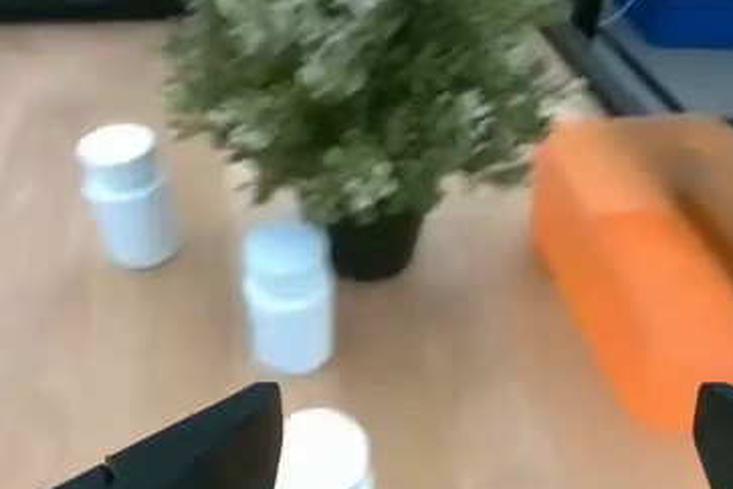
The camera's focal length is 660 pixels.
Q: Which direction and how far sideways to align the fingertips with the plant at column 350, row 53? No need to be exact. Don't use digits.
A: thirty-six millimetres to the left
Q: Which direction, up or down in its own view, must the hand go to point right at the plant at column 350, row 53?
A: up
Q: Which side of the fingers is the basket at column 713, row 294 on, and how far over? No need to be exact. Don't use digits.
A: one hundred sixty-one millimetres to the right
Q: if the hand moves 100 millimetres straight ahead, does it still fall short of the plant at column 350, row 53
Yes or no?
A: yes
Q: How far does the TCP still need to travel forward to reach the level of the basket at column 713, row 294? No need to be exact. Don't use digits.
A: two hundred seventy-two millimetres
